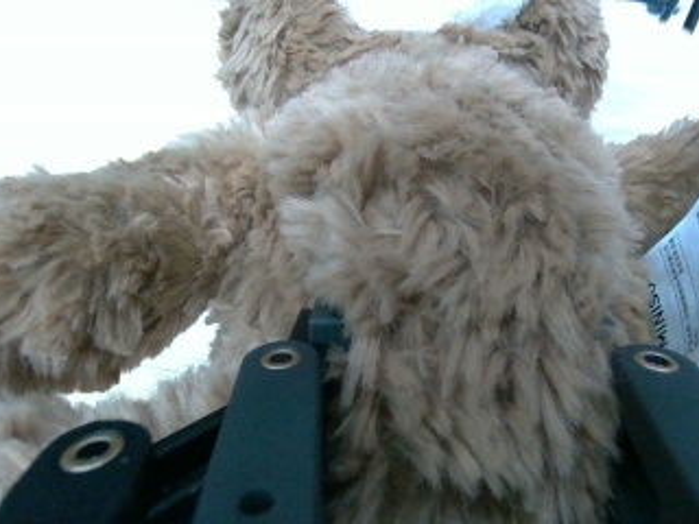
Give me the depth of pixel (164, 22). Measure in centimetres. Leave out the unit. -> 38.2
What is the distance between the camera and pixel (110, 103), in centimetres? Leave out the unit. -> 34.1
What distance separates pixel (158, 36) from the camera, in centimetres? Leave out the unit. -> 37.4
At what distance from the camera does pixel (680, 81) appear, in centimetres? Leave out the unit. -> 28.7
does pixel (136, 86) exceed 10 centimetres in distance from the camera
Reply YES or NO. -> YES
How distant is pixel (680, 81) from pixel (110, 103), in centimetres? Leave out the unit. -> 38.2
